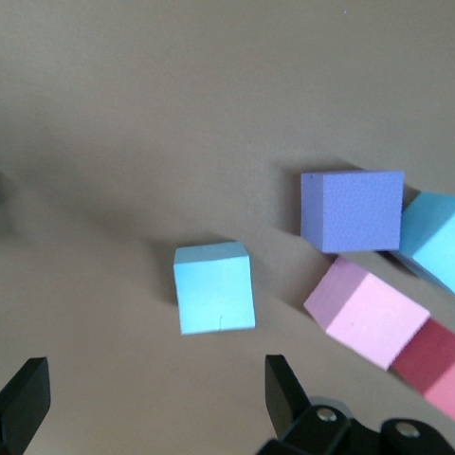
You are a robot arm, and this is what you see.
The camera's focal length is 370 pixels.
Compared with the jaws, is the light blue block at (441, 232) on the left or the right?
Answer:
right
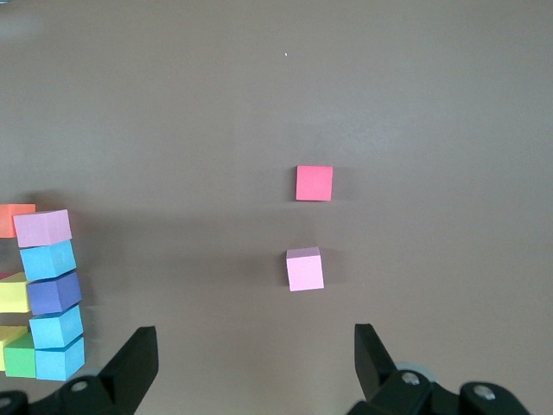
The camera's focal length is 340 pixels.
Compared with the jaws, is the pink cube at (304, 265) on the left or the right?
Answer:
right
